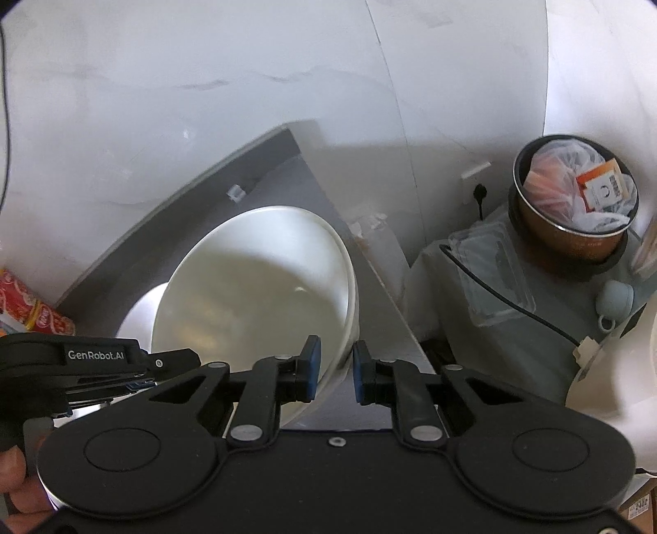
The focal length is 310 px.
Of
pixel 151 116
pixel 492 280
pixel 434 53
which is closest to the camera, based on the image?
pixel 151 116

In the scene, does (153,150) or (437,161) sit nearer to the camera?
(153,150)

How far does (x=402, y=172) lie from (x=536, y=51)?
14.64 inches

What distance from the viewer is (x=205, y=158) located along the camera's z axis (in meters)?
0.348

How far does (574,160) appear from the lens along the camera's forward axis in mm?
340

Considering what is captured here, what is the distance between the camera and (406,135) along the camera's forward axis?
0.436 meters

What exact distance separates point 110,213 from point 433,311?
1.843ft

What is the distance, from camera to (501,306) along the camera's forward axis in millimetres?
413

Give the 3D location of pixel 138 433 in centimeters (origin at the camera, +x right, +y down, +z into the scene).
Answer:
(-4.2, 3.4, 4.7)

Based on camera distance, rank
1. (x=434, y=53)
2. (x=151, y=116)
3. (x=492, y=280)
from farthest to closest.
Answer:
1. (x=492, y=280)
2. (x=434, y=53)
3. (x=151, y=116)

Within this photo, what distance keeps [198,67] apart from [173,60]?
0.103 feet

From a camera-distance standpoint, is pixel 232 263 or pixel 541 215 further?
pixel 541 215

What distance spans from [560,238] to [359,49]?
365mm

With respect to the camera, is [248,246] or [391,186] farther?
[391,186]

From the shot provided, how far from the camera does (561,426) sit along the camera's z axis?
0.048 metres

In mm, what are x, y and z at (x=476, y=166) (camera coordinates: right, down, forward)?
(280, -209, 544)

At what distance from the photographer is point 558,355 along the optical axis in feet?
1.126

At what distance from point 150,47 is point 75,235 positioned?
0.941 feet

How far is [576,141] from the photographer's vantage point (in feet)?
1.135

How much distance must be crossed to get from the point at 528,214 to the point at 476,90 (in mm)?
224

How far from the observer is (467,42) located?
33.0cm

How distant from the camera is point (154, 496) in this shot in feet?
0.108

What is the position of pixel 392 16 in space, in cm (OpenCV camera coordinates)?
(7.0, -32.0, 28.0)
